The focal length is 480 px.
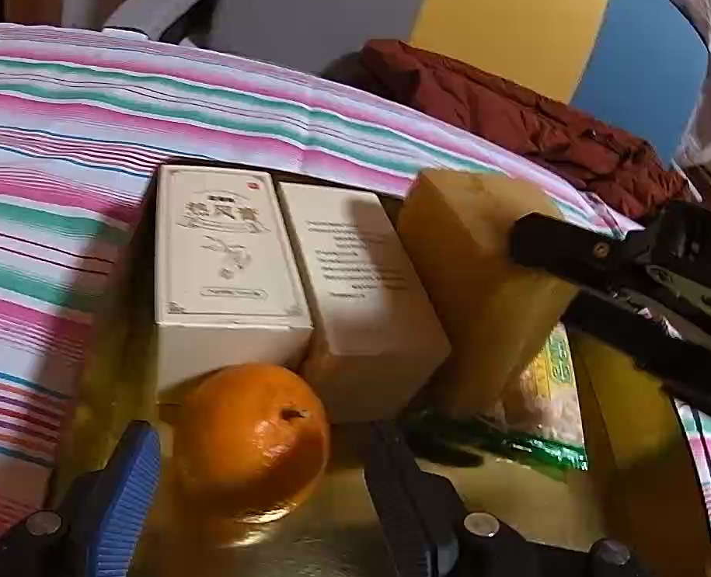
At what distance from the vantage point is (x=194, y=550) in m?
0.14

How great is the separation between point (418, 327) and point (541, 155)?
0.82 meters

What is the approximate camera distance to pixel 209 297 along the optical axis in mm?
150

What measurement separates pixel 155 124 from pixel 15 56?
0.587ft

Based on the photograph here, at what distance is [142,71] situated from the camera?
0.34m

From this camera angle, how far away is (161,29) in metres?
0.49

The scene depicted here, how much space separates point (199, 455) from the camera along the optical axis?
0.12m

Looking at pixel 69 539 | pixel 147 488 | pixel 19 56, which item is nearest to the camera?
pixel 69 539

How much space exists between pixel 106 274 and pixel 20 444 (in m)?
0.09

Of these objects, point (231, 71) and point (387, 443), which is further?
point (231, 71)

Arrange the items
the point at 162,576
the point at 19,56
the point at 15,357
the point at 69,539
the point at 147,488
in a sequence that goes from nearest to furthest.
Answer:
the point at 69,539 < the point at 147,488 < the point at 162,576 < the point at 15,357 < the point at 19,56

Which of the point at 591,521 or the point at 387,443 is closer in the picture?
the point at 387,443

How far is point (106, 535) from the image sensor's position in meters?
0.07

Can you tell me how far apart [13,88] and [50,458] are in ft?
0.97

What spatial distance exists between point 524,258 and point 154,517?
0.511 feet

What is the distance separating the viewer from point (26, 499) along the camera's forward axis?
0.13 metres

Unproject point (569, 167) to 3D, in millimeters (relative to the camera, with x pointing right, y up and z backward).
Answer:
(440, 240, -876)

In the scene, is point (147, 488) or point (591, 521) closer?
point (147, 488)

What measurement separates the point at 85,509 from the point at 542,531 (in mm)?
209

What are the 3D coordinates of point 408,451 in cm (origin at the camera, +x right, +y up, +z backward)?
(1.3, -3.6, -10.3)

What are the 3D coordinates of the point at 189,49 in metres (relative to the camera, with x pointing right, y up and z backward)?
(-0.146, 0.228, -0.387)

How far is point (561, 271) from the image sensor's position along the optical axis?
141 mm

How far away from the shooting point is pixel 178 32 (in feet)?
2.77
